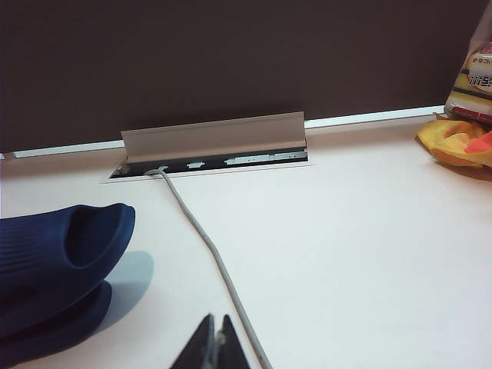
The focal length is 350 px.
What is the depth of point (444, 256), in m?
0.379
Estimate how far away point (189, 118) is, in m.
0.716
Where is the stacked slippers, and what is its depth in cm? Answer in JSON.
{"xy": [54, 246], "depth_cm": 32.4}
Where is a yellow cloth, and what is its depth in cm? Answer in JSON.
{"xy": [457, 141], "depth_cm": 51.6}
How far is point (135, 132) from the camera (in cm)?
71.0
